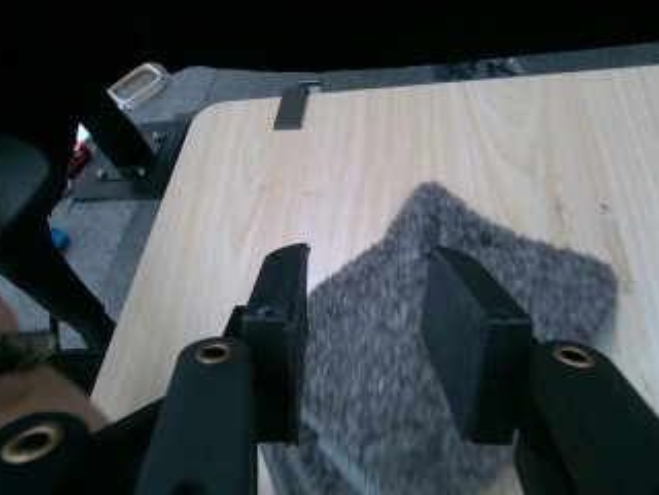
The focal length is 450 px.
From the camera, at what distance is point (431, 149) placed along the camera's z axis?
0.302 m

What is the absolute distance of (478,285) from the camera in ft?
0.276

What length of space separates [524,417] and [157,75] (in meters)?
1.729

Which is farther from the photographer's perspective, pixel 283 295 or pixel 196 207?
pixel 196 207

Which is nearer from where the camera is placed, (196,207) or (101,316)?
(196,207)

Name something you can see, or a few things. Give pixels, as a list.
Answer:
- cloth (507, 271)

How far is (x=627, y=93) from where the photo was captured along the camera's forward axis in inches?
11.65

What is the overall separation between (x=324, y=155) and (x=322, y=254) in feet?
0.269

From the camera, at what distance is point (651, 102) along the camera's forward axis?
289 millimetres

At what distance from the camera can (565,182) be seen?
26.9 cm

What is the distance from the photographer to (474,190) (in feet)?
0.914

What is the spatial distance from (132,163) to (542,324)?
132.3 cm

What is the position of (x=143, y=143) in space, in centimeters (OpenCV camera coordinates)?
(-54.8, -30.6, 130.4)

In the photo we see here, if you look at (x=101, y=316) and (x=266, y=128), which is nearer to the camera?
(x=266, y=128)

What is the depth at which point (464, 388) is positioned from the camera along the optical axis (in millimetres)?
80

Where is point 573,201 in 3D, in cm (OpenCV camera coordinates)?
(14.2, -2.7, 26.2)

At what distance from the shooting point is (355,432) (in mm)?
161
